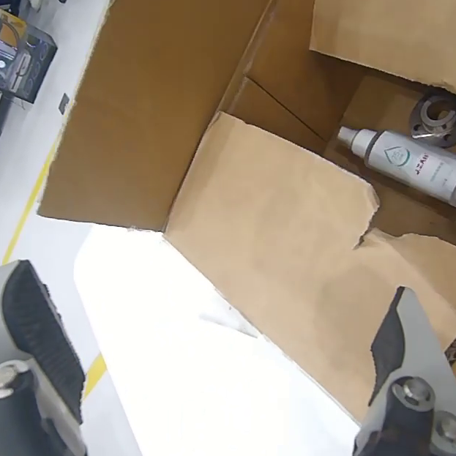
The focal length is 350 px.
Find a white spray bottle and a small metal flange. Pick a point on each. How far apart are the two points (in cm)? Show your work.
White spray bottle: pixel (410, 165), depth ≈ 30.3 cm
Small metal flange: pixel (438, 117), depth ≈ 31.6 cm
Gap in the image plane ≈ 6.2 cm
Depth gap = 31.6 − 30.3 = 1.3 cm
Distance = √(gap in the image plane² + depth gap²) = √(6.2² + 1.3²) = 6.3 cm
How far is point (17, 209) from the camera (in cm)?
264.7
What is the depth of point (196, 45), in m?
0.25
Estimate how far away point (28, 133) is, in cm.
265.7
